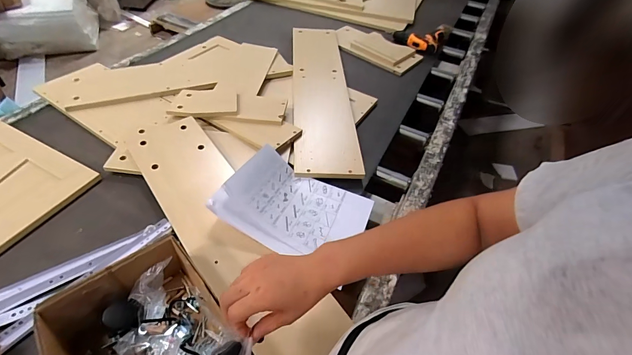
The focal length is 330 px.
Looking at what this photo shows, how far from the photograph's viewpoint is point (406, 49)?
1.193 meters

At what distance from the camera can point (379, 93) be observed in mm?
1025

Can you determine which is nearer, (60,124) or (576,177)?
(576,177)

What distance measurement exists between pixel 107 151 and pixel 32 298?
34.0cm

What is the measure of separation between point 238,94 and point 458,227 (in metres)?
0.696

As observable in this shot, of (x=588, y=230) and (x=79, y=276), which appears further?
(x=79, y=276)

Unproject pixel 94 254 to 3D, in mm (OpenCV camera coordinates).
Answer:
(-393, 136, 571)

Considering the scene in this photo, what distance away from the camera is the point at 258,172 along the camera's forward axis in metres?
0.675

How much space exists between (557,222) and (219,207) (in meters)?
0.495

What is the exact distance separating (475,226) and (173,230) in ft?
1.637

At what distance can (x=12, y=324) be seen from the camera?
19.29 inches

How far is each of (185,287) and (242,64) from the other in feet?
2.448

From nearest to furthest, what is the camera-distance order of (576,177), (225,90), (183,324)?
(576,177) → (183,324) → (225,90)

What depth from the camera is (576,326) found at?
17.6 centimetres

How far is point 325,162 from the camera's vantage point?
762 millimetres

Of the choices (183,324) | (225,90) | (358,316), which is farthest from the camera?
(225,90)

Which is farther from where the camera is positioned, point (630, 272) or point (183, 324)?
point (183, 324)

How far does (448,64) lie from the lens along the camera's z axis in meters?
1.246

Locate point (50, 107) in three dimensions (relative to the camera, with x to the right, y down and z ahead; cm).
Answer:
(-71.1, -18.7, 85.4)

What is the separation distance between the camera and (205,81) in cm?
97.0

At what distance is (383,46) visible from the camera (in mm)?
1199

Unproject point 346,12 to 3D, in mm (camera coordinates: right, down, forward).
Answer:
(125, -697, 1383)

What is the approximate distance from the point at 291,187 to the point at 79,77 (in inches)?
27.68
